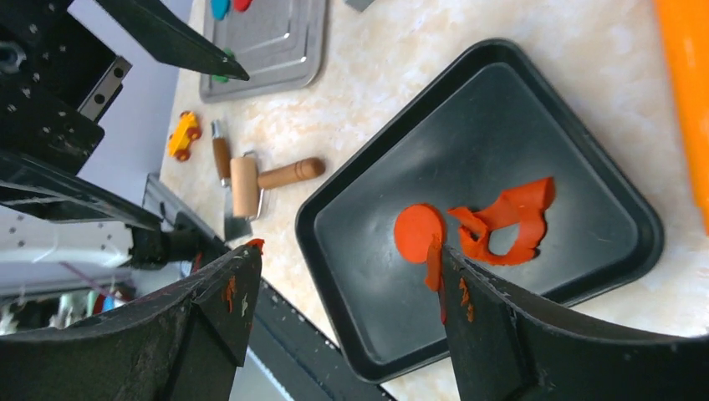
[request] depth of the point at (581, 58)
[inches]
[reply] Estimated at 12.0 inches.
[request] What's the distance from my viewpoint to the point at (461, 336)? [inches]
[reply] That's 4.6 inches.
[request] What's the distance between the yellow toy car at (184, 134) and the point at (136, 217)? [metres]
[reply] About 0.625 metres.
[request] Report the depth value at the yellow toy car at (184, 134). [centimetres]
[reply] Around 72.7 centimetres.
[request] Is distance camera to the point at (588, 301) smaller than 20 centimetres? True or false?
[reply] False
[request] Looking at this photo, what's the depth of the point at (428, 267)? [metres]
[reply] Somewhere near 0.390 metres.
